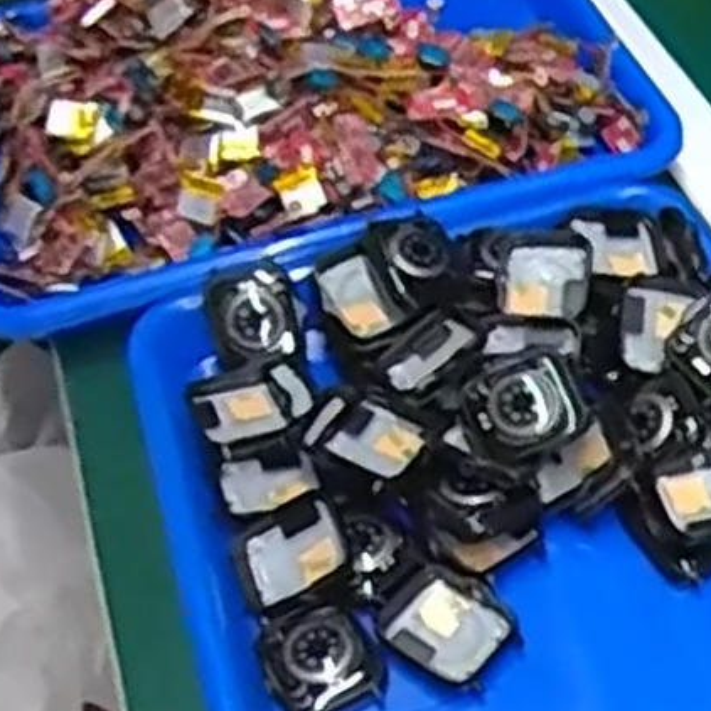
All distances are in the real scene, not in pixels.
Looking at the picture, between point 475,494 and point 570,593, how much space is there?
4.9cm

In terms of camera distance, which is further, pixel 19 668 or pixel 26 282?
pixel 19 668

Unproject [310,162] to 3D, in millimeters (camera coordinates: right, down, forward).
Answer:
(-19, -84, 558)

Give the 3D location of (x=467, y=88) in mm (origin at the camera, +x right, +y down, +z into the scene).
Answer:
(52, -120, 567)

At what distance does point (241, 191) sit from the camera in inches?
22.16

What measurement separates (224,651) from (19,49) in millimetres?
358

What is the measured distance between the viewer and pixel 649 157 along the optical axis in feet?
1.800

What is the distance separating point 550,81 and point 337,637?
28.9 centimetres

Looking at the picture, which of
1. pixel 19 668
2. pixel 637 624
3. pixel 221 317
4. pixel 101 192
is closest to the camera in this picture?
pixel 637 624

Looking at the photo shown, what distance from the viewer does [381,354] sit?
490mm

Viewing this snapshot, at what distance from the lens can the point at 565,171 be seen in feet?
1.791

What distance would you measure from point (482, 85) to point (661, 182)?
3.66 inches

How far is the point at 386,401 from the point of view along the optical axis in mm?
475

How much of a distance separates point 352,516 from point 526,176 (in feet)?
0.622

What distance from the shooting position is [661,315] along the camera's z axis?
0.481 m

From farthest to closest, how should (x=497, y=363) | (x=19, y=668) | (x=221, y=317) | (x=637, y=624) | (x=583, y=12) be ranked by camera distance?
1. (x=583, y=12)
2. (x=19, y=668)
3. (x=221, y=317)
4. (x=497, y=363)
5. (x=637, y=624)

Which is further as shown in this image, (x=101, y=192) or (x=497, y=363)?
(x=101, y=192)

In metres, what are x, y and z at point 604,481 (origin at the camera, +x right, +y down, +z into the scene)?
(0.091, 0.046, 0.438)

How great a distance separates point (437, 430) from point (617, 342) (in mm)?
85

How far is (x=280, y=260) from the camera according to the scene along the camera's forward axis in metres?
0.529

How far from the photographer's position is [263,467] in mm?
479

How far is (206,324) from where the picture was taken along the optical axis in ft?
1.717
